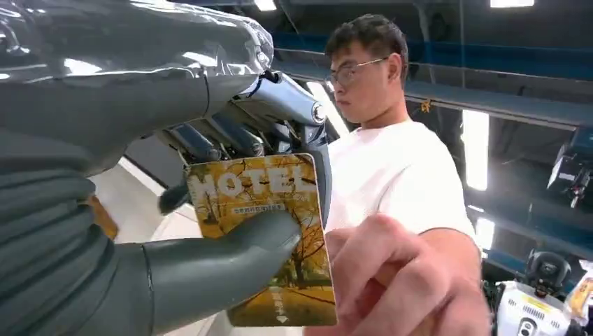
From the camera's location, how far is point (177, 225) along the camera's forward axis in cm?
45.0
